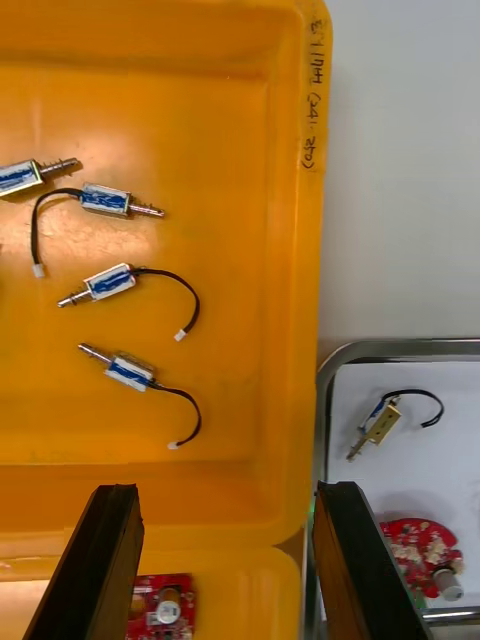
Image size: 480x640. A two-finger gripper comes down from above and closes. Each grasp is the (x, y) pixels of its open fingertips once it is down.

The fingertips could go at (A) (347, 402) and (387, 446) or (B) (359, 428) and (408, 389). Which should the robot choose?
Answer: A

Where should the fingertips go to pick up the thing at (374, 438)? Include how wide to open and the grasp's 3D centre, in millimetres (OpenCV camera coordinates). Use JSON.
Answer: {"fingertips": [[350, 413], [387, 438]], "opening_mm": 37, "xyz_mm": [104, 87, 294]}

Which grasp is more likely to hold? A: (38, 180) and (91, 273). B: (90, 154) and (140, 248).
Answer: B

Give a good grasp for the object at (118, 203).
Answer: [[100, 230], [105, 172]]

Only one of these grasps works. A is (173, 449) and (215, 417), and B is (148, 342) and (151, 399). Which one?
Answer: B

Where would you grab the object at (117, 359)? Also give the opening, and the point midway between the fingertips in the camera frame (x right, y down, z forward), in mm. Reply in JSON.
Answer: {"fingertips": [[126, 401], [172, 363]], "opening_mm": 42, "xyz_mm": [-57, 50, 274]}

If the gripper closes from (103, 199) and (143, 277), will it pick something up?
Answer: No

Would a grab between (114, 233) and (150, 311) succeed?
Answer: Yes

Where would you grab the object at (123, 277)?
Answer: [[102, 254], [123, 308]]

